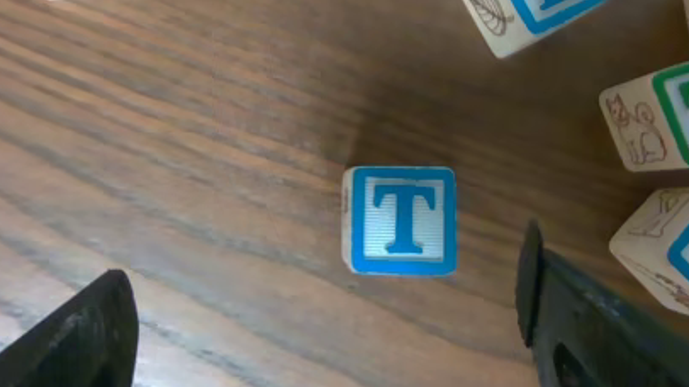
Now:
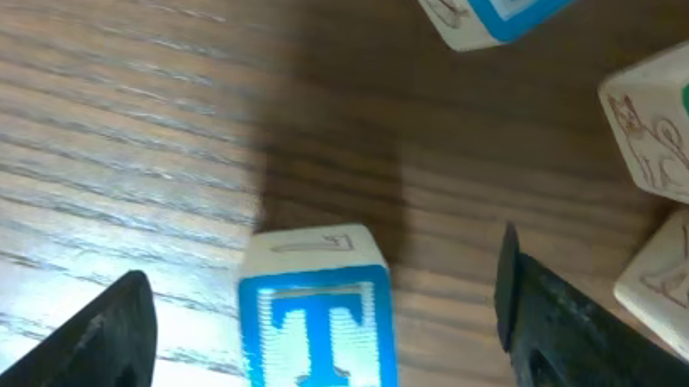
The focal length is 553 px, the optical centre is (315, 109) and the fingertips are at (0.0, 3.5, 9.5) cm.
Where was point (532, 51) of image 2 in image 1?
[553, 63]
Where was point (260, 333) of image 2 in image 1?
[364, 209]
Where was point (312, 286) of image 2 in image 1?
[402, 178]
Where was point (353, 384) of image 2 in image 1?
[425, 253]
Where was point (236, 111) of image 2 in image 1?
[345, 82]
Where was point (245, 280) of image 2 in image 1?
[357, 171]
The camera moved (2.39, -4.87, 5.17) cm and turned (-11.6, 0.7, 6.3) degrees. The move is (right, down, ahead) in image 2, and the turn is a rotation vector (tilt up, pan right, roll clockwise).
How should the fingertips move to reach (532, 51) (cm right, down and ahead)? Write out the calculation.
Match in image 1: (553, 63)
Lens distortion: small
Corrected for the turn = (553, 63) rotated by (11.6, -0.7, -6.3) degrees = (542, -80)
Parallax in y = -80 - 51 = -131 px
Pixels from centre = -80 - 109 = -189 px
Depth = (focal length · move down - pixels from centre · move ahead) / parallax = (553 · (-4.87) - (-189) · 5.17) / (-131) = (-2693.11 - (-977.13)) / (-131) = -1715.98 / (-131) = 13.1 cm
Right of the camera = (x - centre x) · depth / focal length = (532 - 315) · 13.1 / 553 = 5.1 cm
Down from the camera = (y - centre y) · depth / focal length = (51 - 109) · 13.1 / 553 = -1.4 cm
Offset = (right, down, depth) - fingertips = (5.1, -1.4, 13.1) - (0.0, 3.5, 9.5) = (5.1, -4.9, 3.6) cm
Between the fingers? no
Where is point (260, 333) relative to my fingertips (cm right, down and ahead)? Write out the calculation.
Match in image 1: (364, 209)
Lens distortion: small
Corrected for the turn = (364, 209) rotated by (11.6, -0.7, -6.3) degrees = (361, 91)
Parallax in y = 91 - 333 = -242 px
Pixels from centre = 91 - 109 = -18 px
Depth = (focal length · move down - pixels from centre · move ahead) / parallax = (553 · (-4.87) - (-18) · 5.17) / (-242) = (-2693.11 - (-93.06)) / (-242) = -2600.05 / (-242) = 10.7 cm
Right of the camera = (x - centre x) · depth / focal length = (260 - 315) · 10.7 / 553 = -1.1 cm
Down from the camera = (y - centre y) · depth / focal length = (333 - 109) · 10.7 / 553 = 4.3 cm
Offset = (right, down, depth) - fingertips = (-1.1, 4.3, 10.7) - (0.0, 3.5, 9.5) = (-1.1, 0.8, 1.2) cm
Between the fingers? maybe
